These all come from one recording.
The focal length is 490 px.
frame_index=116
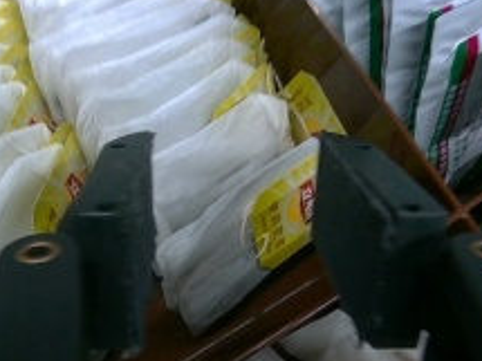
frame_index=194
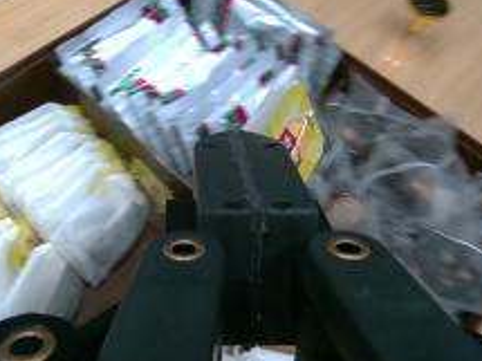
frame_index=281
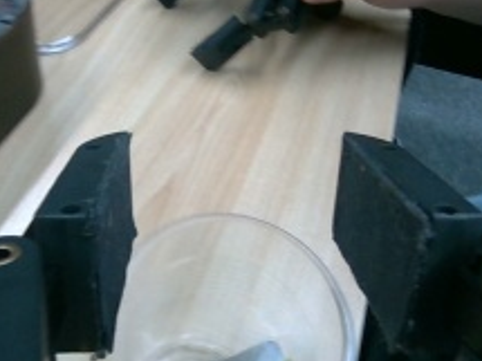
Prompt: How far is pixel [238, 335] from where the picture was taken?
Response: The depth is 0.227 meters.

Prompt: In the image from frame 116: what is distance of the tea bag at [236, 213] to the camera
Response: It's roughly 0.123 meters from the lens.

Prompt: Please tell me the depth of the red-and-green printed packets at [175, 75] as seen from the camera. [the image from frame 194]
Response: About 0.272 meters from the camera.

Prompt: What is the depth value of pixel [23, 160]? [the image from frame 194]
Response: That's 0.248 meters.

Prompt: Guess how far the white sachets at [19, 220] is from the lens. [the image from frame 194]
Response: Somewhere near 0.241 meters.

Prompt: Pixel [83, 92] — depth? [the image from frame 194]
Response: Pixel [83, 92] sits about 0.265 meters away.

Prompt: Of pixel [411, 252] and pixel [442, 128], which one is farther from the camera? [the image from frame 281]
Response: Pixel [442, 128] sits farther back.

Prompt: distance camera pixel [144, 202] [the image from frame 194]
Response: That's 0.265 meters.

